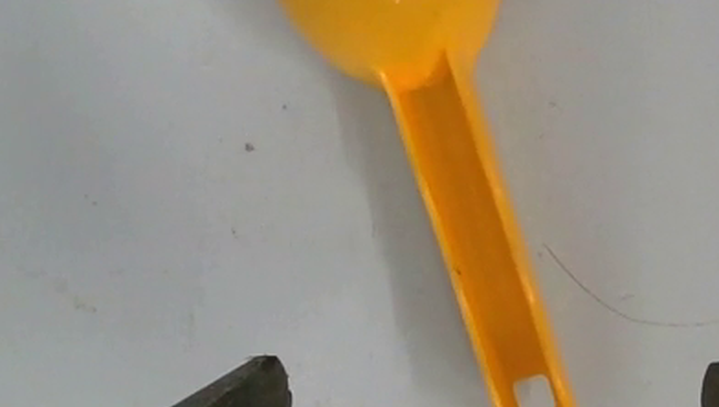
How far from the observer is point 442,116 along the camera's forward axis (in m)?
0.22

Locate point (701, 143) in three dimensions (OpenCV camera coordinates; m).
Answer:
(0.099, -0.018, 0.218)

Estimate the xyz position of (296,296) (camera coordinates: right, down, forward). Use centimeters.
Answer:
(-1.8, 2.9, 24.9)

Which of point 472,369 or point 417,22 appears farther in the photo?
point 472,369

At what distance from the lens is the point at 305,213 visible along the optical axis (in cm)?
24.5

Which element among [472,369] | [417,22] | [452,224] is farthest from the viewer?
[472,369]

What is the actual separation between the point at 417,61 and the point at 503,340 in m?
0.08

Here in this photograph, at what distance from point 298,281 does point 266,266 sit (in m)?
0.01

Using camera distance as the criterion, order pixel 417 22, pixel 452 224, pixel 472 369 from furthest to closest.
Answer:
1. pixel 472 369
2. pixel 452 224
3. pixel 417 22

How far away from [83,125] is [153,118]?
2.2 cm

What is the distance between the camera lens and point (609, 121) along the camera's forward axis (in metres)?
0.22

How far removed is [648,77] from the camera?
0.22 meters

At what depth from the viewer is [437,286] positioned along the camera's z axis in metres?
0.24

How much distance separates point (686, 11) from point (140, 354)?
0.20m

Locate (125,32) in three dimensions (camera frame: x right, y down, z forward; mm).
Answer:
(-65, -49, 249)

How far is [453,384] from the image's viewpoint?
0.794 feet

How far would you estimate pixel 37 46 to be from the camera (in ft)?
0.83

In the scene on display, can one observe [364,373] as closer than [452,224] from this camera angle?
No

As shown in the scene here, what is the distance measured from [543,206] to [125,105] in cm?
12.7

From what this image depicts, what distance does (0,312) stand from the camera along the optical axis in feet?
0.88

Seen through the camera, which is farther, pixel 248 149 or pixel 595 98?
pixel 248 149

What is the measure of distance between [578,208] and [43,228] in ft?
0.54

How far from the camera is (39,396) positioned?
10.64 inches
